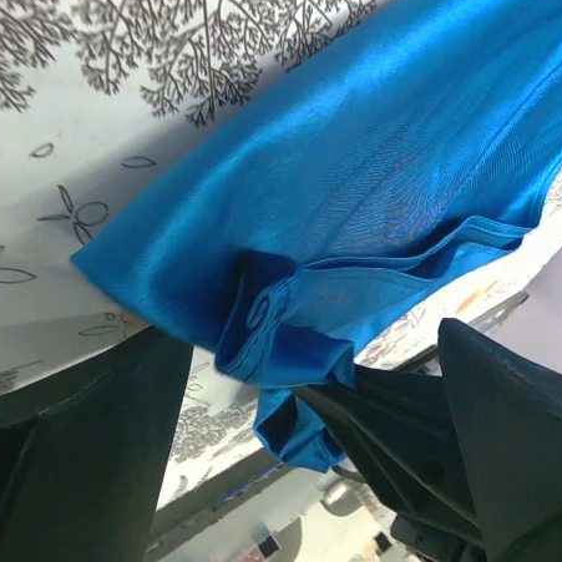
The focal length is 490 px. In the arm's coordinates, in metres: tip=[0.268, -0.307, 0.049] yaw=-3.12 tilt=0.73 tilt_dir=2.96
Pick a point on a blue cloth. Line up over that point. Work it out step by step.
Blue cloth: at (395, 163)
Spot straight below the gripper: (256, 266)
Gap right in the picture ≈ 0.054 m
Gap up in the picture ≈ 0.016 m
Picture right, in the arm's axes = (cos(yaw), sin(yaw)) = (cos(-3.12), sin(-3.12)) = (-1.000, -0.022)
Picture up, in the arm's axes = (-sin(yaw), cos(yaw)) = (0.022, -1.000)
Move = gap right × picture right + gap up × picture up = 0.054 × (-1.000, -0.022) + 0.016 × (0.022, -1.000) = (-0.054, -0.017) m
Target = tip + move = (0.268, -0.307) + (-0.054, -0.017) = (0.214, -0.324) m
Length of the move = √((-0.054)² + (-0.017)²) = 0.057 m
Lined up already (within 0.02 m)? 0.057 ≥ 0.02, so no
